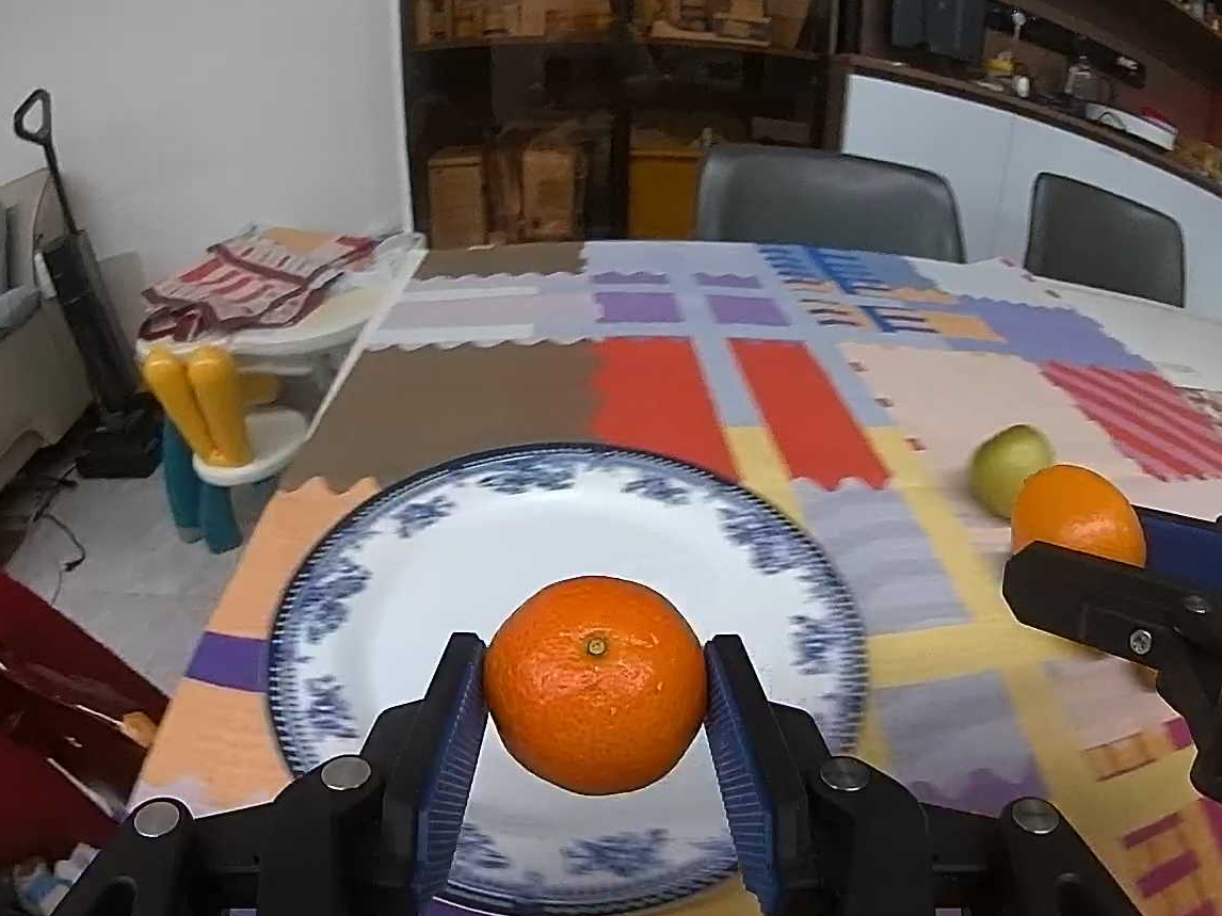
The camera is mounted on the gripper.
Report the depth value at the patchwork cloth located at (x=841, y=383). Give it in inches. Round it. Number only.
16

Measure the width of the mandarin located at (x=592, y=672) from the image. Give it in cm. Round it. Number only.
4

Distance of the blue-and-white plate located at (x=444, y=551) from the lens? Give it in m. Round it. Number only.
0.27

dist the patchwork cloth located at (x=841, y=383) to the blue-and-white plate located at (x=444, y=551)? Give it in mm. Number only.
287

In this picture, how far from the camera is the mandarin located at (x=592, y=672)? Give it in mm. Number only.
102

